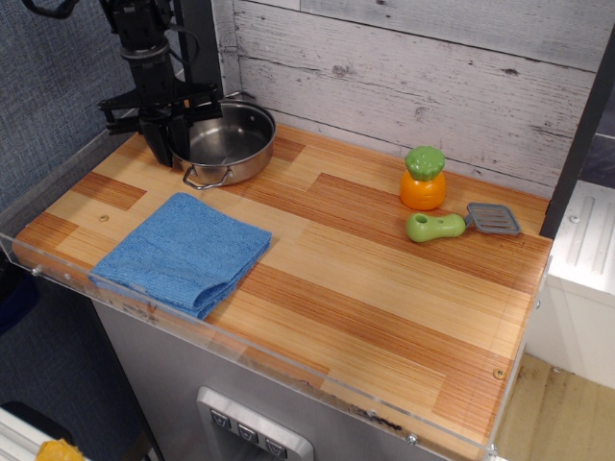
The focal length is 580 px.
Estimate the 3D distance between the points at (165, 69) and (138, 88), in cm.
2.8
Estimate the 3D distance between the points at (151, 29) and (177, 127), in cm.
8.8
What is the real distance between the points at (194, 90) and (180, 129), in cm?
3.5
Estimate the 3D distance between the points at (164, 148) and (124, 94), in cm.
5.8
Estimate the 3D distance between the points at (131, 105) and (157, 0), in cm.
9.3
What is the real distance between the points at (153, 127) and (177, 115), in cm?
2.3
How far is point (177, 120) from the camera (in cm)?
50.4
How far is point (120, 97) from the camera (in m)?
0.50
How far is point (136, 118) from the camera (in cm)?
51.0
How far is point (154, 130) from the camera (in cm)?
50.6
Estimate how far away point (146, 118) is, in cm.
50.2
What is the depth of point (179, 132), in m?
0.51
